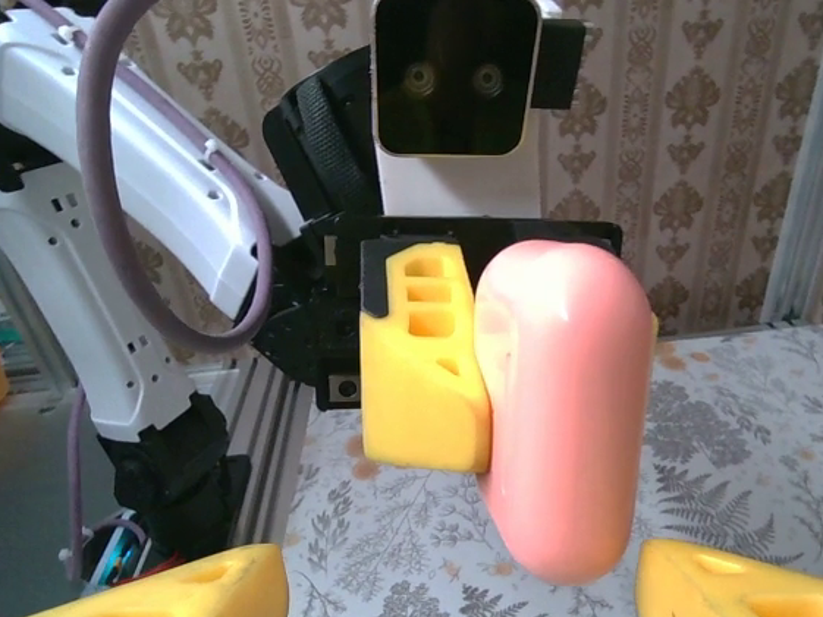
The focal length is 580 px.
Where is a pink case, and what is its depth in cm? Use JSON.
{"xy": [565, 337], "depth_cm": 8.2}
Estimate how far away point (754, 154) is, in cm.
73.8
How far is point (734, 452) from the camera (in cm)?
57.8
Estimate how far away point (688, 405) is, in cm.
64.8
